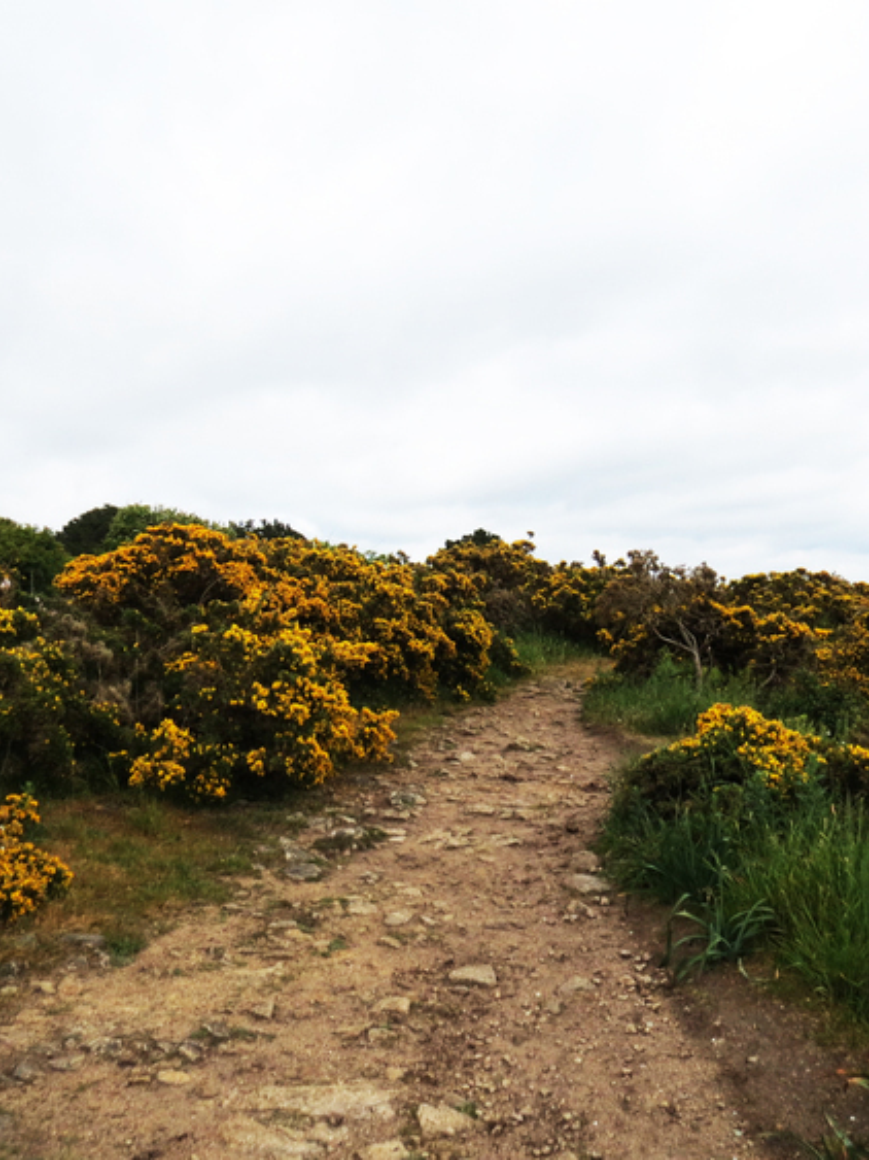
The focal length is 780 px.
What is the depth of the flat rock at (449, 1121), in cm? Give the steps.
Edges: (416, 1117), (474, 1124)
Actual span ≈ 27.9 cm
Apparent span = sqrt((474 - 416)^2 + (1124 - 1117)^2) = 58 px
Distance from the camera = focal length * actual span / apparent span = 780 * 27.9 / 58 = 375.2 cm
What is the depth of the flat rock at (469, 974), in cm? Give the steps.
Edges: (448, 972), (496, 976)
Actual span ≈ 32.2 cm
Apparent span = sqrt((496 - 448)^2 + (976 - 972)^2) = 48 px
Distance from the camera = focal length * actual span / apparent span = 780 * 32.2 / 48 = 523.3 cm
